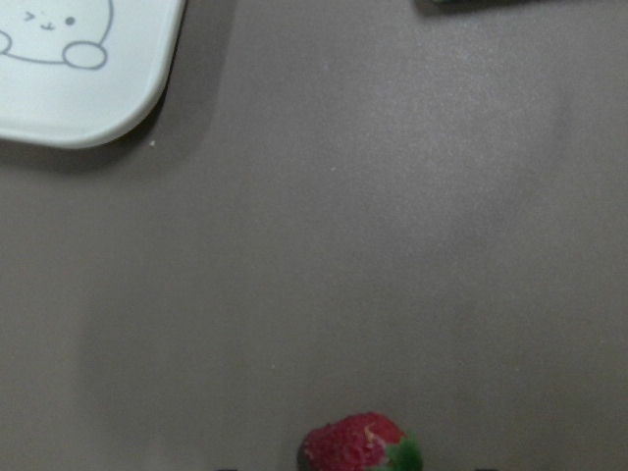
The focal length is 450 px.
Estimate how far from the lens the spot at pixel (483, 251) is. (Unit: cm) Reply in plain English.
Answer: The depth is 16.8 centimetres.
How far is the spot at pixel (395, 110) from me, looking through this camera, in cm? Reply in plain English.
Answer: The spot at pixel (395, 110) sits about 17.8 centimetres away.
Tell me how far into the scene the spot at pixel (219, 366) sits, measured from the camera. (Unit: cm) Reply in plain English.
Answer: It's about 16.3 centimetres away.
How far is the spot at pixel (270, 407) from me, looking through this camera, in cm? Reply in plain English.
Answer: I'd estimate 16.0 centimetres.
